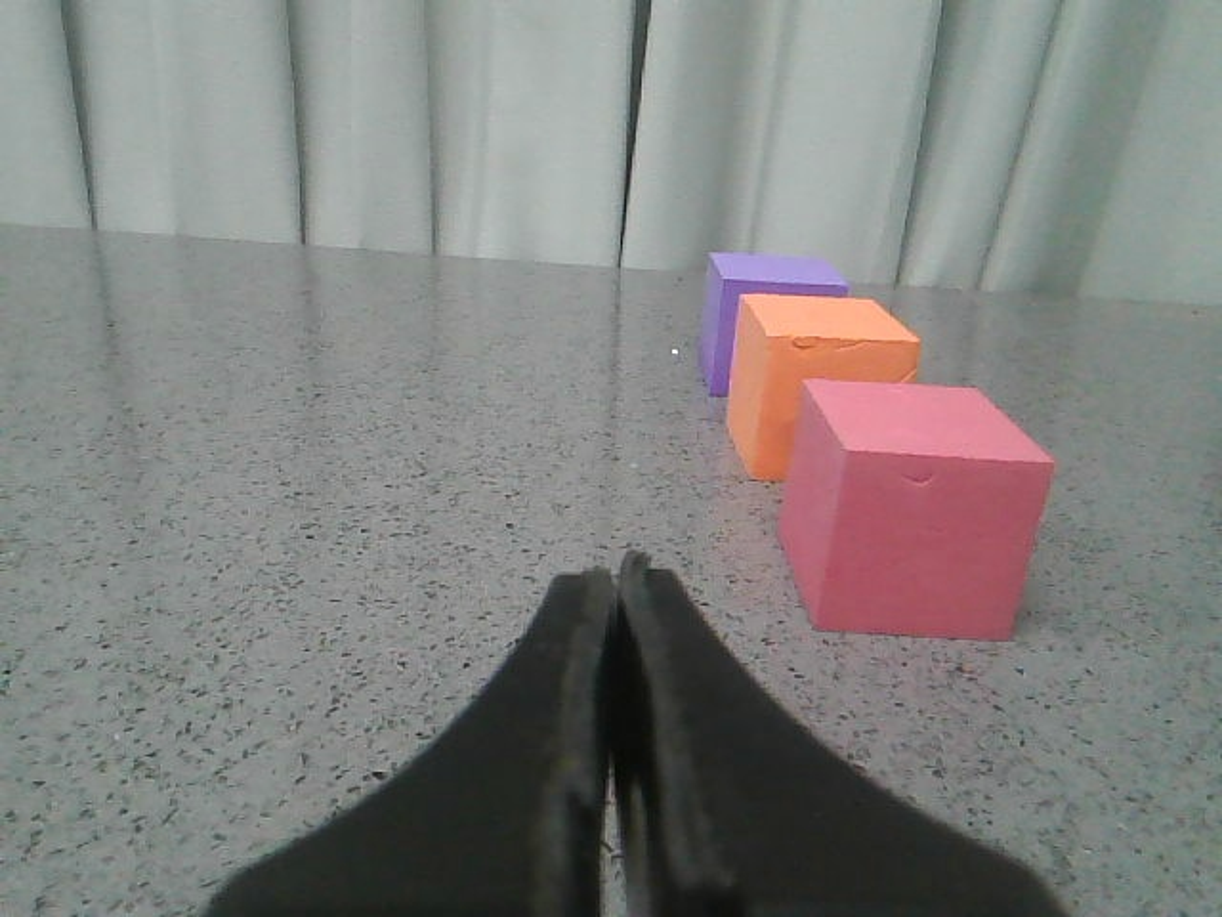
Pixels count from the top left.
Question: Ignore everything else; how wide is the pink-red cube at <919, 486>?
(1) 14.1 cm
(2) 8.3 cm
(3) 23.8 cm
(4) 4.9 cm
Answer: 2

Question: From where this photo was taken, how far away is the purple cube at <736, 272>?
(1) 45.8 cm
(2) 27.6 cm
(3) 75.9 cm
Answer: 1

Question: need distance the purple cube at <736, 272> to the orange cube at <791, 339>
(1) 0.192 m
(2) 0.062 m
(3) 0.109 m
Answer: 3

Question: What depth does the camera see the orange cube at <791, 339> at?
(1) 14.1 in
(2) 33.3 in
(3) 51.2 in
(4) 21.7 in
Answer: 1

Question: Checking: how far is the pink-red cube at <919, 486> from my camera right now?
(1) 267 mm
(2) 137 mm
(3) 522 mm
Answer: 1

